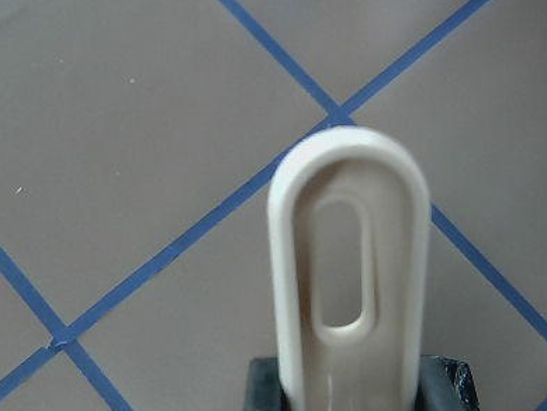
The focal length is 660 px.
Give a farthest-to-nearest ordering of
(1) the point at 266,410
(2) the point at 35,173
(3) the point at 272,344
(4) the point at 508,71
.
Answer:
(4) the point at 508,71 > (2) the point at 35,173 > (3) the point at 272,344 > (1) the point at 266,410

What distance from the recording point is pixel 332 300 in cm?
42.6

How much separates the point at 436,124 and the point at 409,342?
0.348m

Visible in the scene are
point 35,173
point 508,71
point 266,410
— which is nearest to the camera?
point 266,410

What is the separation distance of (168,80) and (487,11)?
244 mm

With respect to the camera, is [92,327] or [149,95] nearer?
[92,327]

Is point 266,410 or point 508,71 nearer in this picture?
point 266,410

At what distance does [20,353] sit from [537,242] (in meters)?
0.346

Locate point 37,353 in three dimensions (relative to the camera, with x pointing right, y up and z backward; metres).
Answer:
(-0.147, -0.093, -0.413)

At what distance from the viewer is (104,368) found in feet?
1.349

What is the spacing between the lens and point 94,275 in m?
0.429

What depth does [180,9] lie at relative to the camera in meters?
0.489

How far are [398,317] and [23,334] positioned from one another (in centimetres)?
33.4

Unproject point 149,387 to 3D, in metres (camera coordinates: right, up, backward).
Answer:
(-0.077, -0.113, -0.408)

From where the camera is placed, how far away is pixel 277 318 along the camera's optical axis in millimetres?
140

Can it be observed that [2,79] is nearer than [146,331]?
No

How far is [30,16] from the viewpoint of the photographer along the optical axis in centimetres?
48.4

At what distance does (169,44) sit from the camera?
48.0 centimetres

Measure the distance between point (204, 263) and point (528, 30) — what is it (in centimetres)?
29.8

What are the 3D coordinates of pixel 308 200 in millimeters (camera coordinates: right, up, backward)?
(7, 1, -134)

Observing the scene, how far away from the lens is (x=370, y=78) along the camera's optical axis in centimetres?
47.7

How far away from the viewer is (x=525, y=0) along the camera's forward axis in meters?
0.500

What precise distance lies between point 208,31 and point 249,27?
0.098 feet
